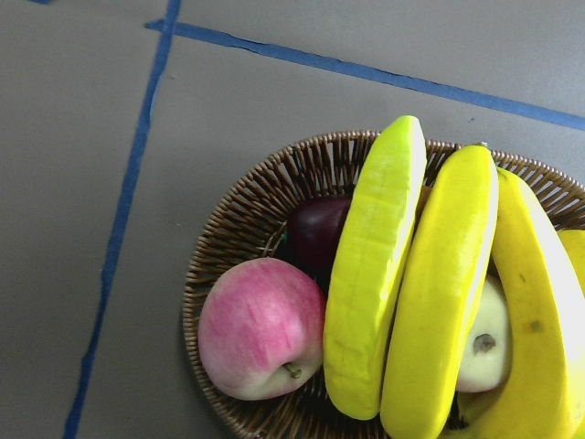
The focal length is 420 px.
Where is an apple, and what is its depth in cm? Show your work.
Position in the image: (262, 311)
Edge pixels: (257, 398), (264, 257)
Size in the image = sqrt((264 - 257)^2 + (398 - 257)^2) = 141 px
Actual size: about 8.2 cm
Depth = focal length * actual size / size in the image = 420 * 8.2 / 141 = 24.4 cm
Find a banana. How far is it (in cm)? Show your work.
Position in the image: (445, 269)
Edge pixels: (402, 283), (478, 301)
Size in the image = sqrt((478 - 402)^2 + (301 - 283)^2) = 78 px
Actual size: about 3.9 cm
Depth = focal length * actual size / size in the image = 420 * 3.9 / 78 = 21.0 cm
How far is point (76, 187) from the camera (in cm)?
31.8
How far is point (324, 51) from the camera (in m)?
0.326
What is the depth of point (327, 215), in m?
0.267
